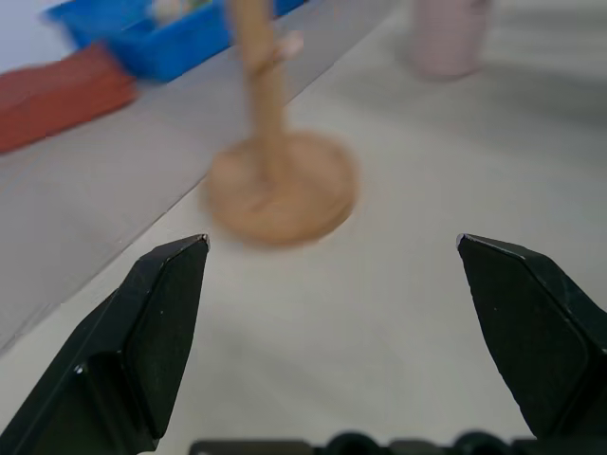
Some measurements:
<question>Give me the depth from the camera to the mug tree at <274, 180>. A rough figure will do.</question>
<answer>30cm</answer>
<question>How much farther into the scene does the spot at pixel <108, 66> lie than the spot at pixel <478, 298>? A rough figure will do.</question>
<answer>36cm</answer>
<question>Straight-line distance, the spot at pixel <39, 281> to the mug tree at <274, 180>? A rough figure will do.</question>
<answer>19cm</answer>
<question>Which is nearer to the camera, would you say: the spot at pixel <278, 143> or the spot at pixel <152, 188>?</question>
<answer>The spot at pixel <278, 143></answer>
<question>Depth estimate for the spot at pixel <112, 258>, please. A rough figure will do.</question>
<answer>28cm</answer>
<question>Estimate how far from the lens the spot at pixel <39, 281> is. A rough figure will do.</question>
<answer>27cm</answer>
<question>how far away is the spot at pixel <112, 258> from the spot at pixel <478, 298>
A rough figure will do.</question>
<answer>27cm</answer>
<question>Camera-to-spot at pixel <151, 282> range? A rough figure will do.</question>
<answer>7cm</answer>
